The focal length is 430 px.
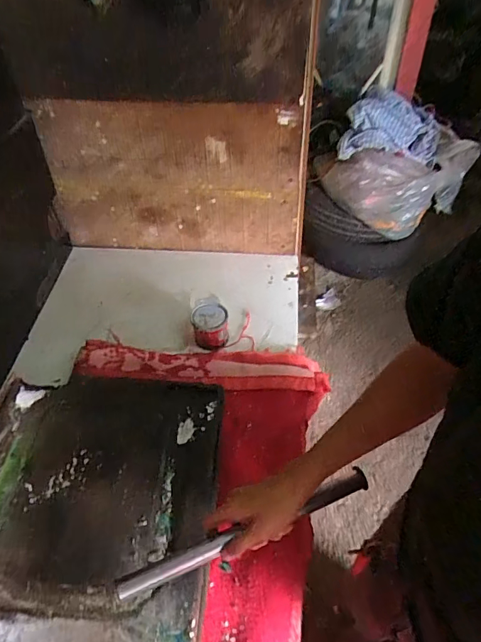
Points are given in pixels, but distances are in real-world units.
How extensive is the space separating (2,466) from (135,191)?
1.921 feet

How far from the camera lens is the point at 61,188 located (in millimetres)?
940

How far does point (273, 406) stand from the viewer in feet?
2.53

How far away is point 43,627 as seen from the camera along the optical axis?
1.710 feet

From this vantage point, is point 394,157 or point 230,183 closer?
point 230,183

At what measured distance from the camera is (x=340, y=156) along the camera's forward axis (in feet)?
5.00

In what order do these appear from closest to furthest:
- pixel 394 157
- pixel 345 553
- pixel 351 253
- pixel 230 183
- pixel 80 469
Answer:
pixel 80 469, pixel 230 183, pixel 345 553, pixel 394 157, pixel 351 253

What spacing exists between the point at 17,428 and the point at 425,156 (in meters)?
1.52

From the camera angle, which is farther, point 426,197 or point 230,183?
point 426,197

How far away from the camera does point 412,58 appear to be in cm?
177.1

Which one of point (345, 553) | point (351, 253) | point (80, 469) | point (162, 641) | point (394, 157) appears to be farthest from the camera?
point (351, 253)

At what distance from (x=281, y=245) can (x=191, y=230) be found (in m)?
0.21

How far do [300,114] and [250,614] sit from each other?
2.626 ft

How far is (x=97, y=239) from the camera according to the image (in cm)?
105.6

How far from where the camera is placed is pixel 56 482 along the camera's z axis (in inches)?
24.74

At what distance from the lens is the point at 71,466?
2.105ft

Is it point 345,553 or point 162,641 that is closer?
point 162,641

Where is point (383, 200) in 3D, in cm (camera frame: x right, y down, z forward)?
(50.8, -42.8, 153.8)

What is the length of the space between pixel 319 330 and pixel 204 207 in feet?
2.94

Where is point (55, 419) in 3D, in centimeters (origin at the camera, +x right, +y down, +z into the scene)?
(-28.9, 15.3, 67.8)

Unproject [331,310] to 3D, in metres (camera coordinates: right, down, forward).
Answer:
(0.374, -0.045, 1.792)

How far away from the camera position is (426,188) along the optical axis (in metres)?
1.54

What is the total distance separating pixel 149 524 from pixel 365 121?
139.9 centimetres
